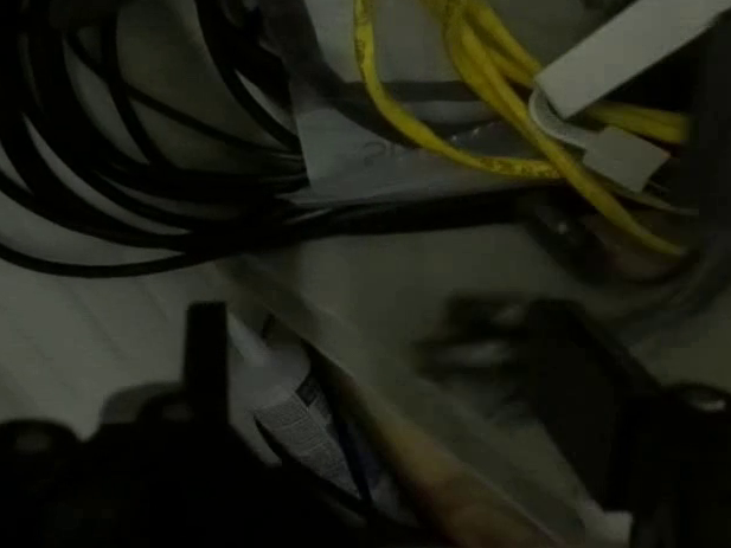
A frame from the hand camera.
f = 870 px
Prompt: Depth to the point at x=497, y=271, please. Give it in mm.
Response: Estimated at 317 millimetres.

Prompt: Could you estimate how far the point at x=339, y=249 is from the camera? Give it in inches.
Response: Roughly 13.7 inches.

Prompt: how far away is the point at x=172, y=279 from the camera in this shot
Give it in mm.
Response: Looks like 405 millimetres.

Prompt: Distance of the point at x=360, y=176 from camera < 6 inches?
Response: No.

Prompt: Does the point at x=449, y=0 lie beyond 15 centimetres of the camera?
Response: Yes.

